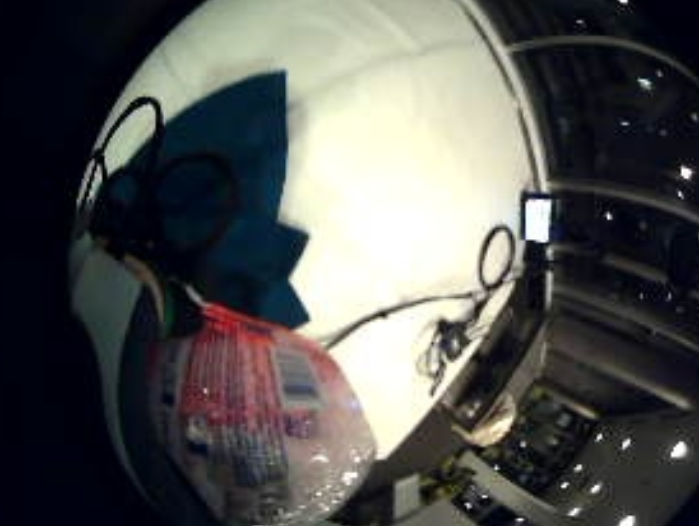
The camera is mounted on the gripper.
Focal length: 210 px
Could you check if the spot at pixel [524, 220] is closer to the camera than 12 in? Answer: No.
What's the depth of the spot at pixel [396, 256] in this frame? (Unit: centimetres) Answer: Approx. 28.9 cm.
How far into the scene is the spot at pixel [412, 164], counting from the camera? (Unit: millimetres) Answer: Approx. 260 mm.
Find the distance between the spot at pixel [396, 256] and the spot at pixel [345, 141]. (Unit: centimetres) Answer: Approx. 16.7 cm.
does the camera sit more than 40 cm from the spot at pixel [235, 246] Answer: No.
